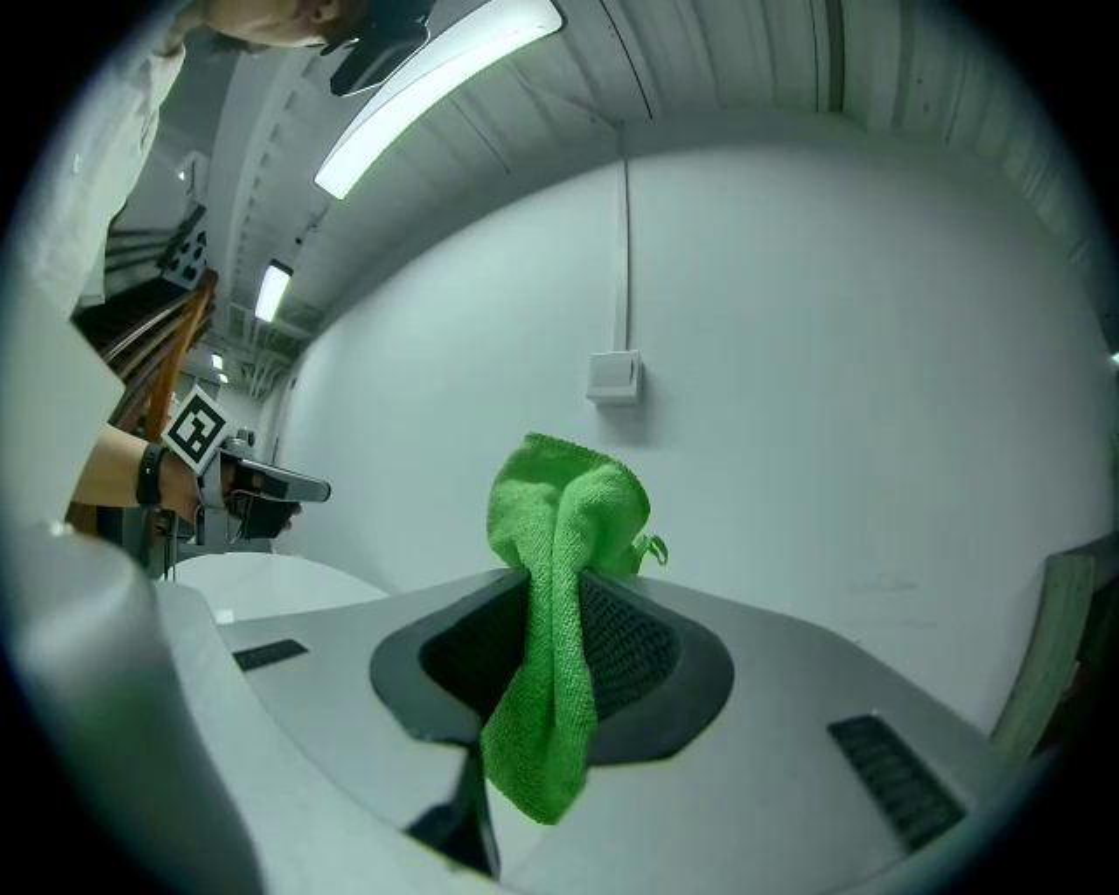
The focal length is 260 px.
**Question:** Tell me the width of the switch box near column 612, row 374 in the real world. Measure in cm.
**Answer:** Something like 9.2 centimetres.

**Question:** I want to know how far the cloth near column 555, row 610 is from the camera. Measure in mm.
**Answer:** About 98 millimetres from the camera.

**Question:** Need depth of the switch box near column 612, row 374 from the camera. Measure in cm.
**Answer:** Maybe 43.6 centimetres.

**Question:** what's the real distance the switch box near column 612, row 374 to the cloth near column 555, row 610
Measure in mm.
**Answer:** ~396 millimetres

